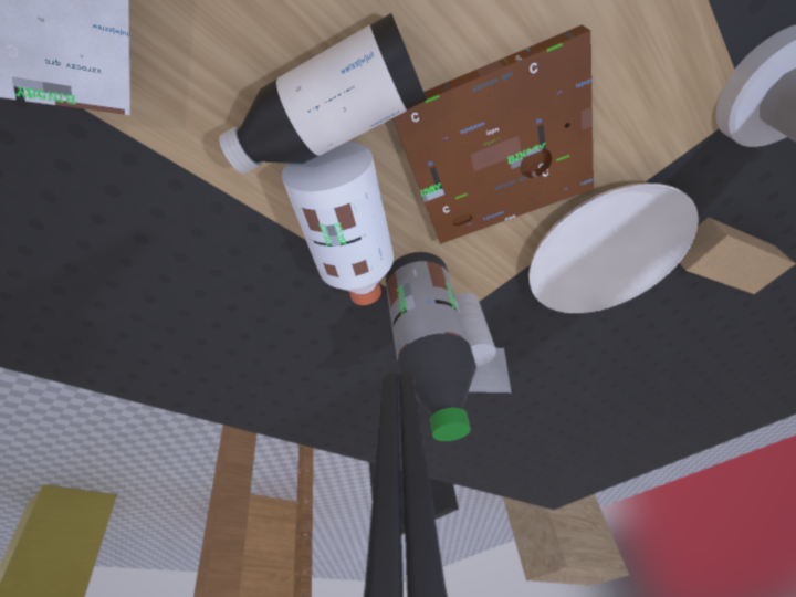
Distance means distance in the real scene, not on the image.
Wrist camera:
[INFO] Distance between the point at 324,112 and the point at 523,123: 0.159 meters
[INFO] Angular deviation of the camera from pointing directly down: 47°
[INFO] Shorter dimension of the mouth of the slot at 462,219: 0.010 meters
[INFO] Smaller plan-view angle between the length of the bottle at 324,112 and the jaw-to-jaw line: 24°
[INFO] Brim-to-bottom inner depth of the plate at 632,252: 0.016 meters
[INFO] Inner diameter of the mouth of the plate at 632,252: 0.169 meters
